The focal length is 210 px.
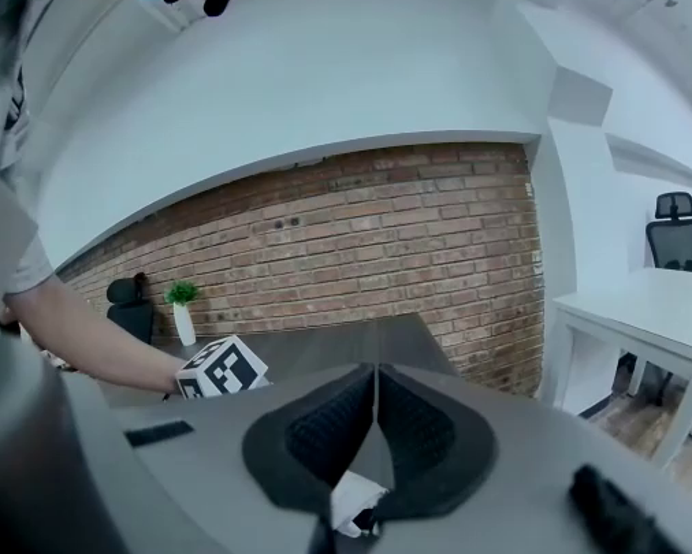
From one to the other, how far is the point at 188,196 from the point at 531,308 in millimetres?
1697

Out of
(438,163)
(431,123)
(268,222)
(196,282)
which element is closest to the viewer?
(431,123)

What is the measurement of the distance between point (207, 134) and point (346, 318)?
99.5 cm

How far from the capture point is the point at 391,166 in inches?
29.63

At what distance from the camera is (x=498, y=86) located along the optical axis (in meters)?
0.51

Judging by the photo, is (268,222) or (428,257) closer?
(428,257)

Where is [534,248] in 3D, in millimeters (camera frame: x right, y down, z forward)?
(847, -121, 703)

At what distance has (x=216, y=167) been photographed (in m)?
0.71

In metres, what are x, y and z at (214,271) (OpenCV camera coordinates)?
(-0.627, -0.019, 0.918)

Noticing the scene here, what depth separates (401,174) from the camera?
75.2cm

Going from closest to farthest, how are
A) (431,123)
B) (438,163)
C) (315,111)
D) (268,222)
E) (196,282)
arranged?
(431,123) < (315,111) < (438,163) < (268,222) < (196,282)

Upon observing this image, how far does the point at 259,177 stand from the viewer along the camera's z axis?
0.83 meters

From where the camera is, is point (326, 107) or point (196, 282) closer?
point (326, 107)

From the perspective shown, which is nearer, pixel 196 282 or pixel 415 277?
pixel 415 277

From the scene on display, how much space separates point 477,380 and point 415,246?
0.71 m

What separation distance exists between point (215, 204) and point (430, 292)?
104.4 centimetres

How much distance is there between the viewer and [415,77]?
56.4cm

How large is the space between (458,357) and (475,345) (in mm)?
93

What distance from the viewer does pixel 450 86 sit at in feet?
1.80

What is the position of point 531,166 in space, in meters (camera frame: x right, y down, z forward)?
(0.826, -0.501, 0.633)

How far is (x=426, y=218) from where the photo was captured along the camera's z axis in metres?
0.76

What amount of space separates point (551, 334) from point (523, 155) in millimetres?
872

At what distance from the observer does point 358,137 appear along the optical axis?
0.63 meters
